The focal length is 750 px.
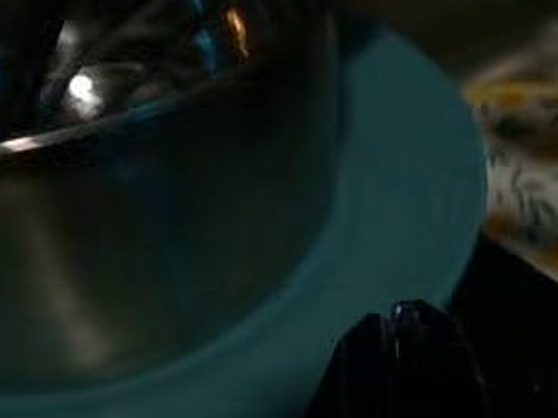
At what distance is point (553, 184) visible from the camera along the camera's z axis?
0.399 metres

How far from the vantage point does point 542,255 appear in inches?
15.22

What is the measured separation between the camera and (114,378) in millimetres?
175

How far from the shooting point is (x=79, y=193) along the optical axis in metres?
0.141

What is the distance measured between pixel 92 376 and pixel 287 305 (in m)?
0.050

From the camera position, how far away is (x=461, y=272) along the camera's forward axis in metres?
0.188

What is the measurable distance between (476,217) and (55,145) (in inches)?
4.52

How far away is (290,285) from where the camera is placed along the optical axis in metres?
0.197

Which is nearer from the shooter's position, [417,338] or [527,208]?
[417,338]

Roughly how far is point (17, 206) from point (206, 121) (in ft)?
0.124

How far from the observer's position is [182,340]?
17.7cm

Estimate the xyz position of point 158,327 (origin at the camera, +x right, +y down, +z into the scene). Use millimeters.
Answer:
(-27, 27, 171)

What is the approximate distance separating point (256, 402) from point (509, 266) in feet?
0.276

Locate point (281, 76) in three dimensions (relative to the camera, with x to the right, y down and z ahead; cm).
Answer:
(0.1, -2.8, 15.8)

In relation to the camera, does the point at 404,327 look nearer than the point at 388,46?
Yes

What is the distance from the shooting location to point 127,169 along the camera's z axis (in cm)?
14.2

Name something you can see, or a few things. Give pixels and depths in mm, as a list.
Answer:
- bowl (24, 164): 133 mm

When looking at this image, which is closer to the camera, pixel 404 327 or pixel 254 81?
pixel 404 327
